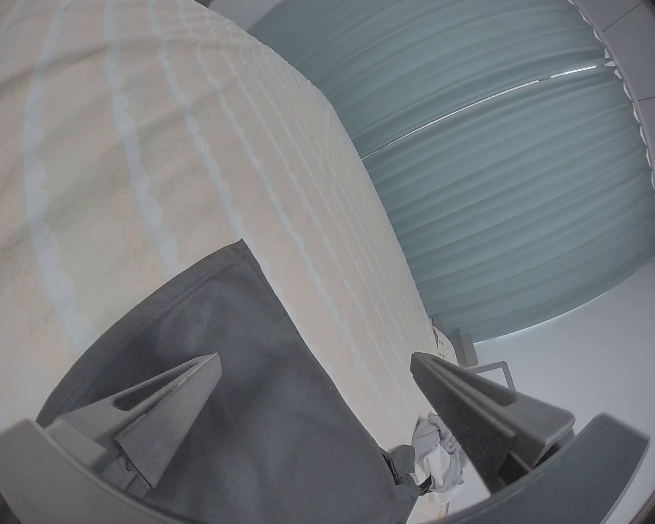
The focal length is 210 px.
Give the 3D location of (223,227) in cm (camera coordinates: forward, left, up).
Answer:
(17.3, 9.4, 3.1)

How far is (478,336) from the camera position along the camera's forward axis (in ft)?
4.88

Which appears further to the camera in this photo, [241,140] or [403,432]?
[403,432]

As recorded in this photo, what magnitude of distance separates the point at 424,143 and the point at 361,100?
0.52 m

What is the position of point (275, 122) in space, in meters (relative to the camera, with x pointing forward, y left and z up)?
(0.328, 0.092, 0.257)

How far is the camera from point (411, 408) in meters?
0.47

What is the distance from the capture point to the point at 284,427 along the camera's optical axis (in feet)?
0.48

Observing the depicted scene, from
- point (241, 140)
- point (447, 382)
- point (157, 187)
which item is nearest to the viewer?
point (447, 382)

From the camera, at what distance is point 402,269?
0.95 m

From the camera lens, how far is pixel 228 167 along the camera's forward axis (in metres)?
0.20

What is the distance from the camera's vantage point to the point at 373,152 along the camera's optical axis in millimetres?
1295

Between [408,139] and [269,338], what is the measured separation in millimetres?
1458

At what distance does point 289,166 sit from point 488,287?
1659mm

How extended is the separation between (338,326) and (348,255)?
0.16m

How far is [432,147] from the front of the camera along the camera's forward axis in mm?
1159

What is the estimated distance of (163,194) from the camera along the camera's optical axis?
0.13m

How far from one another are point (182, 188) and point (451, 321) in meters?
1.87

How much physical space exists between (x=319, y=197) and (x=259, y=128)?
0.525 ft

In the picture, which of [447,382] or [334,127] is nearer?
[447,382]

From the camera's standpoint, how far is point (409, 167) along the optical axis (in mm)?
1261

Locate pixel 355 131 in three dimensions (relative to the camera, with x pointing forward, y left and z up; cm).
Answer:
(128.2, -20.6, 89.9)

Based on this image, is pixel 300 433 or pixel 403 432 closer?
pixel 300 433

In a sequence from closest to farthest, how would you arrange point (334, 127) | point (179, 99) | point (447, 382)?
point (447, 382) → point (179, 99) → point (334, 127)
